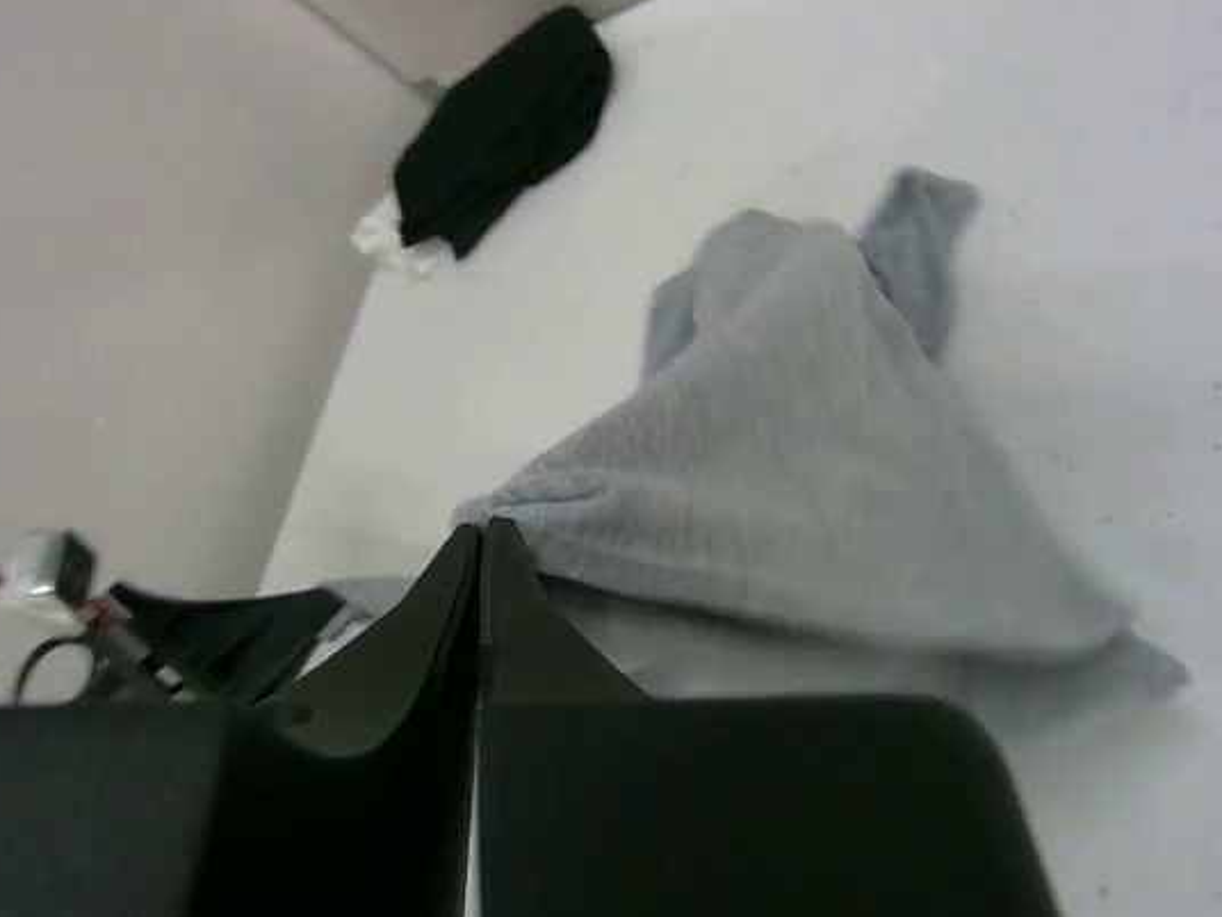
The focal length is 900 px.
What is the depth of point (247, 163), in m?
0.851
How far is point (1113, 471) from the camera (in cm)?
33.0
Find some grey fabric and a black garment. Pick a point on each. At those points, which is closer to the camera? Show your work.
Grey fabric: at (883, 496), depth ≈ 33.0 cm
Black garment: at (518, 119), depth ≈ 69.8 cm
Compare the depths: 33.0 < 69.8
Closer: grey fabric
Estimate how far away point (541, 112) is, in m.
0.686
